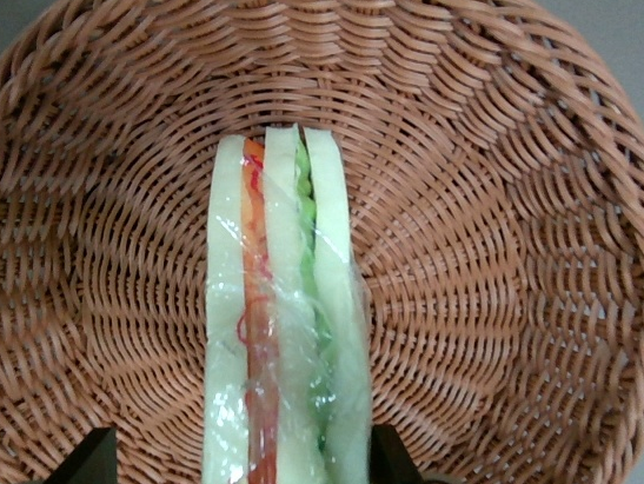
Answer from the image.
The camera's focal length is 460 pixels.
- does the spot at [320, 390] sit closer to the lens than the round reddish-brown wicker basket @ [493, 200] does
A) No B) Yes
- B
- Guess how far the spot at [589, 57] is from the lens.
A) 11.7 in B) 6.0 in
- B
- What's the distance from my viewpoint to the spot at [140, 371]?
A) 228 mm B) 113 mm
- A
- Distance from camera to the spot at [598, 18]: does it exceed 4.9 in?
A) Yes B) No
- A
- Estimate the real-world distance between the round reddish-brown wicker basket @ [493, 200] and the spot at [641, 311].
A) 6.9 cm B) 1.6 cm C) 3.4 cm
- A
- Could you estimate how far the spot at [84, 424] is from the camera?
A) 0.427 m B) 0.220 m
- B
